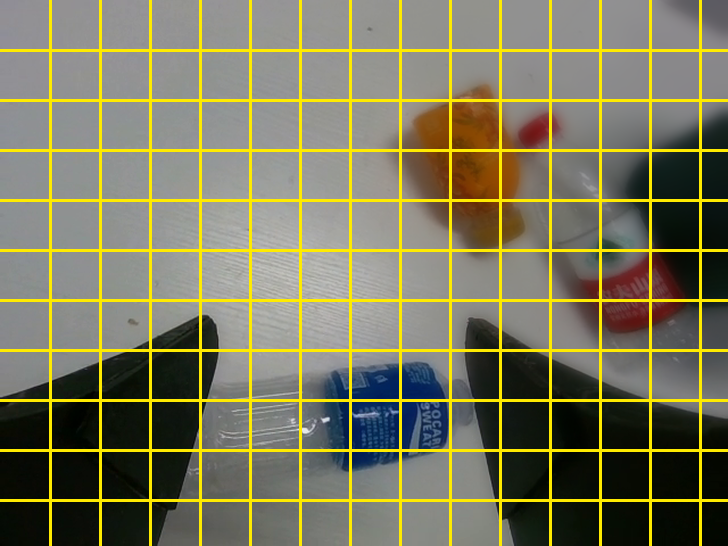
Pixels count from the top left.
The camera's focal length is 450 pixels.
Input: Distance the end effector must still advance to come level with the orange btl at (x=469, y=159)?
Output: Around 18.7 cm
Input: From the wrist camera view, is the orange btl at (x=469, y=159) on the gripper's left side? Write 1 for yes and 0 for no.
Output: 0
